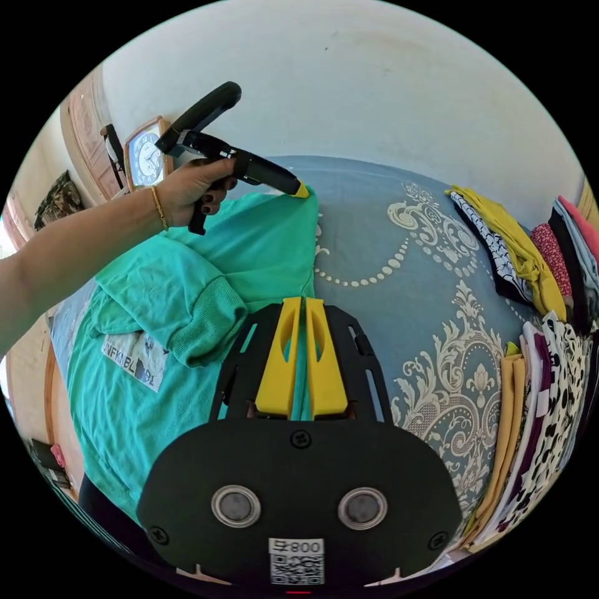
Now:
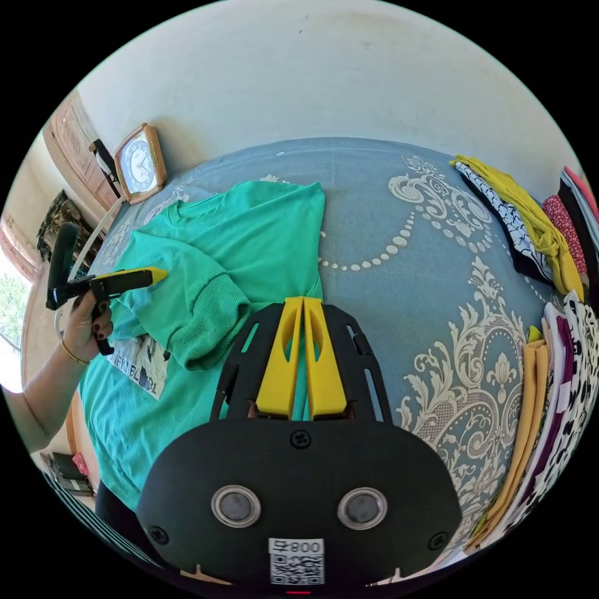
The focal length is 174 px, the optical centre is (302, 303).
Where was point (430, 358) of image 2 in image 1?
[416, 365]
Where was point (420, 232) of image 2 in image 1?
[412, 256]
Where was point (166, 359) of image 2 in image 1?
[166, 353]
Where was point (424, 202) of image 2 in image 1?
[418, 229]
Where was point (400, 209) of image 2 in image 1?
[396, 234]
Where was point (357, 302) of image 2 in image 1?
[355, 314]
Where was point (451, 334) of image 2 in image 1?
[435, 346]
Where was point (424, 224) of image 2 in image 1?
[416, 249]
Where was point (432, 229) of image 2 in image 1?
[423, 254]
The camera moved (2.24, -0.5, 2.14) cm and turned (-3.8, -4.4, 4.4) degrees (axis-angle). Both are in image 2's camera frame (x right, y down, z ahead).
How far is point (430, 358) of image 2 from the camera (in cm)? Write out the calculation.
Match in image 1: (416, 365)
Lens distortion: too large to triangulate
Depth: about 13.9 cm
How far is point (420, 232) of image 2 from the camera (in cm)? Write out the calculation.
Match in image 1: (412, 256)
Lens distortion: too large to triangulate
Depth: about 20.0 cm
